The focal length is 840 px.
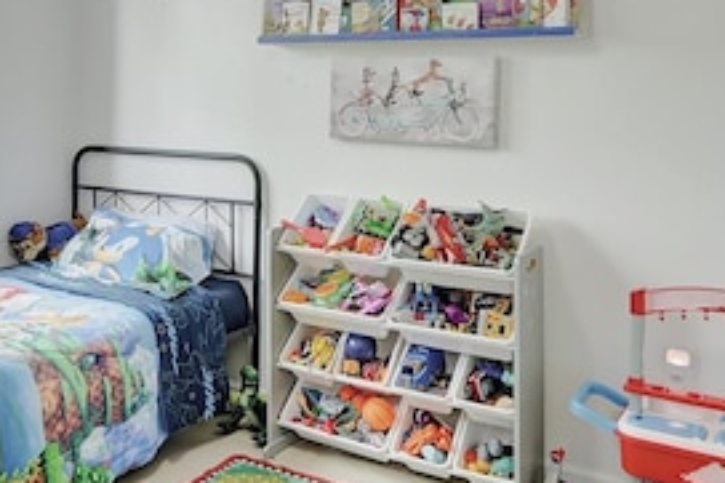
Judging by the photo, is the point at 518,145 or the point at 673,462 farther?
the point at 518,145

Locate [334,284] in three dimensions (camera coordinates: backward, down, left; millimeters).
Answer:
(-3296, 157, 121)

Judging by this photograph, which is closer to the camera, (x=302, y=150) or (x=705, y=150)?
(x=705, y=150)

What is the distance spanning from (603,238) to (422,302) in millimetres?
647

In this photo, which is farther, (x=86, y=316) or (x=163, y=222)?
(x=163, y=222)

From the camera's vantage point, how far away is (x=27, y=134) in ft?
12.3

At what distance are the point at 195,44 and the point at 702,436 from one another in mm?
2419

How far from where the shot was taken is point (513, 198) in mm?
3191

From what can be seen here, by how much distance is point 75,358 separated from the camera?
106 inches

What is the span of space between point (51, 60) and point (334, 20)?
1514mm

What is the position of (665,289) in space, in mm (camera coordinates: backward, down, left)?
(-2893, 135, -923)

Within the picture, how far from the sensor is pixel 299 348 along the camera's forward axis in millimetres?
3390

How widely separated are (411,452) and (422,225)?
31.2 inches

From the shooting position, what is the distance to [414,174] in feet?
10.9

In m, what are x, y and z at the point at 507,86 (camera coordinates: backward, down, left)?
(-3.14, -0.57, -0.51)

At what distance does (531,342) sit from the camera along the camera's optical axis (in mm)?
3033

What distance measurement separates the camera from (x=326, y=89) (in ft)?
11.3

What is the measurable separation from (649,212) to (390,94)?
987 mm

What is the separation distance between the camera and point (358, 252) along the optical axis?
3.17m

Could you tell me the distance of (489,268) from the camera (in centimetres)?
298

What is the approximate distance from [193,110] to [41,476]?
1775 mm
